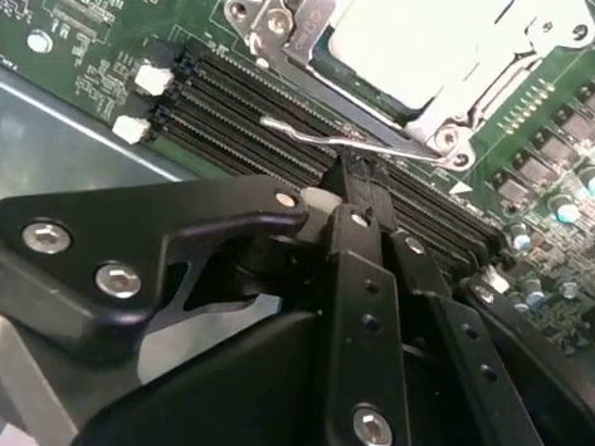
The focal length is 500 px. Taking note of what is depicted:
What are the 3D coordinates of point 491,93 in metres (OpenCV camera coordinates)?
(0.065, -0.043, 0.162)

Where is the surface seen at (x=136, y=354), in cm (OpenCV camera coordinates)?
(-2.3, 1.9, 7.4)

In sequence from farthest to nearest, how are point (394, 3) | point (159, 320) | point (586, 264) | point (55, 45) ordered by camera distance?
point (586, 264) > point (55, 45) > point (394, 3) > point (159, 320)

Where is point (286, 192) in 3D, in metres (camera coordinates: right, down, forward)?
(-0.002, -0.007, 0.114)

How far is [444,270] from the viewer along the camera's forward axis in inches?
8.23

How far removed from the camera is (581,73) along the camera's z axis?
16.0 cm

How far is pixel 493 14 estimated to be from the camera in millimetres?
146

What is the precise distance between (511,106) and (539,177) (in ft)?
0.094

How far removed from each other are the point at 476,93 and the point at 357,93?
3.9cm

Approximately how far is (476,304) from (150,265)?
0.237ft

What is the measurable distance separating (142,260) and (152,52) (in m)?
0.098

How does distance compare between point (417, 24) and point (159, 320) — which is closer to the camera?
point (159, 320)

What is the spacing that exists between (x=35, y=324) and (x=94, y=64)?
13.0 cm

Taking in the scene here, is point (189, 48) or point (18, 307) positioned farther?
point (189, 48)

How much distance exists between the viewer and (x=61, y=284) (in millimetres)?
66

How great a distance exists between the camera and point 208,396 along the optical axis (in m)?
0.065

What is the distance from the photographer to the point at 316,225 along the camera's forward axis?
118 mm

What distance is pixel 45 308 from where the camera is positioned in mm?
67

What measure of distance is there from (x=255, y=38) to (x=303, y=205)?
0.073 meters

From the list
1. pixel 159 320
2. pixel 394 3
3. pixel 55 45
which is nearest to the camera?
pixel 159 320

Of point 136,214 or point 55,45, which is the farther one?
point 55,45

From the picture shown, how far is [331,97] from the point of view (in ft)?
0.563

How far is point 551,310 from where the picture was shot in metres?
0.221
